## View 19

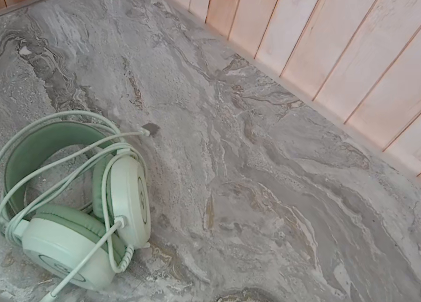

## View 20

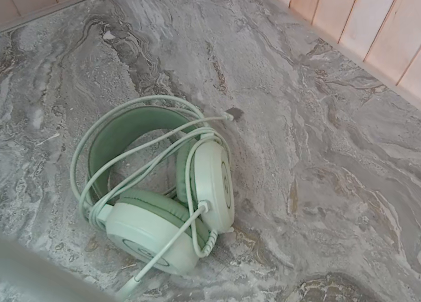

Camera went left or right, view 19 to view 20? Left
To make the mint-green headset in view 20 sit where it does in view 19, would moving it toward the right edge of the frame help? No
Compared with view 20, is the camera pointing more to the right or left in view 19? Right
